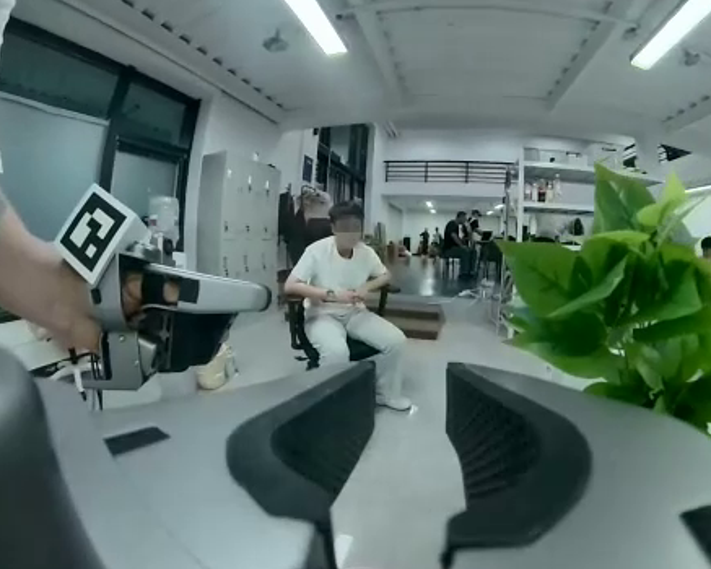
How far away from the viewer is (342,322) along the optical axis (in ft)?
4.816

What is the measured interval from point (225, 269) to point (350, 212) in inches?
72.52

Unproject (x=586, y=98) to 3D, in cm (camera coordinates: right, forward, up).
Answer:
(265.4, 155.0, 218.7)

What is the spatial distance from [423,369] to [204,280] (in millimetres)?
1919

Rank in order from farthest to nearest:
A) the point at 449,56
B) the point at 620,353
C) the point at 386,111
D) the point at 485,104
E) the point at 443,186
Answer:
the point at 443,186 → the point at 386,111 → the point at 485,104 → the point at 449,56 → the point at 620,353

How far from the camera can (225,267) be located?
2536 millimetres

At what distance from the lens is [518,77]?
170.0cm

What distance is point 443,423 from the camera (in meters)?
1.273

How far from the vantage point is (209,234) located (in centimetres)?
248.6

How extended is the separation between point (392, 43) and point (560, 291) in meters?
2.741

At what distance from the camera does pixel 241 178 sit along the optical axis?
2520 mm

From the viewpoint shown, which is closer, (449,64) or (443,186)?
(449,64)

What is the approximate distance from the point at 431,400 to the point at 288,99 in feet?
12.814

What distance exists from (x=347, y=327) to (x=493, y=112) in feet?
9.892

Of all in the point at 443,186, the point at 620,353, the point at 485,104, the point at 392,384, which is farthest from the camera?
the point at 443,186

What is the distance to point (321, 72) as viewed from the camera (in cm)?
223.5

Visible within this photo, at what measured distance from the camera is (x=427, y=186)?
4.583 meters

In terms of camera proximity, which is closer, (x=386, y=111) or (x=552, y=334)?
(x=552, y=334)

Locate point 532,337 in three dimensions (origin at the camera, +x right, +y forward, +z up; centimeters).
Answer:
(13.2, 15.6, -4.5)

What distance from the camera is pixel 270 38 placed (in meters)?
1.337

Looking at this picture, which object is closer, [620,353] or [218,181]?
[620,353]

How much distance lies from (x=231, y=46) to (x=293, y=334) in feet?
9.158

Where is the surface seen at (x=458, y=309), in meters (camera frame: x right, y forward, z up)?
(1.261, 2.893, -0.342)
